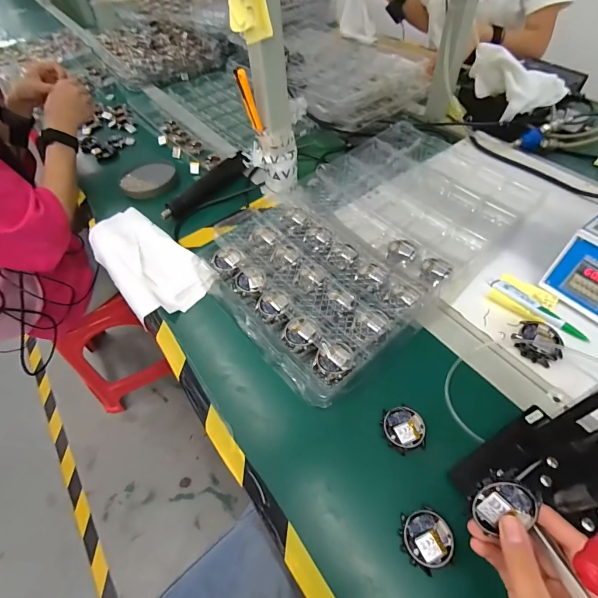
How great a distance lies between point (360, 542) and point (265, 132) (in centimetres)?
85.3

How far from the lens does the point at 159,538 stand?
3.269 ft

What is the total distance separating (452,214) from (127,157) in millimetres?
708

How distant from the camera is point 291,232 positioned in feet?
1.859

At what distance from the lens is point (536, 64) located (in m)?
0.823

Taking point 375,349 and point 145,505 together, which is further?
point 145,505

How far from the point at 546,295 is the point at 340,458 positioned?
0.604m

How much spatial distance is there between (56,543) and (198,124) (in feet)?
4.047

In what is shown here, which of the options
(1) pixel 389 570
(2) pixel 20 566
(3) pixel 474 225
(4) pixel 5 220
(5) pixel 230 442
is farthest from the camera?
(2) pixel 20 566

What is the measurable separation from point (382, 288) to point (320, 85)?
606 millimetres

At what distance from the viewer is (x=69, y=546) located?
1.000m

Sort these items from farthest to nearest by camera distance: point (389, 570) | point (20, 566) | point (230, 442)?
point (20, 566)
point (389, 570)
point (230, 442)

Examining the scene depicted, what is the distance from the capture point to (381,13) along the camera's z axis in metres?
1.151

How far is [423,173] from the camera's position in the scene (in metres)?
0.637

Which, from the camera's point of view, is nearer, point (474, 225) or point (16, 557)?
point (474, 225)

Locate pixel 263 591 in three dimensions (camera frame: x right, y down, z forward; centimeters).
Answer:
(-4.3, 35.5, 42.5)

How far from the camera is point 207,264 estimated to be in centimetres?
54.3

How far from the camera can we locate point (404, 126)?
2.224ft

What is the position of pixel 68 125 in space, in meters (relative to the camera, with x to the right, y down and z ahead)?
(-0.452, -0.341, 0.689)

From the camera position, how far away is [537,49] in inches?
38.80

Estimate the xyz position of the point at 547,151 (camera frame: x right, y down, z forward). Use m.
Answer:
(0.508, -0.301, 0.718)

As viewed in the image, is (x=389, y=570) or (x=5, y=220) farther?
(x=389, y=570)

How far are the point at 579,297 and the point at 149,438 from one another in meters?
1.195
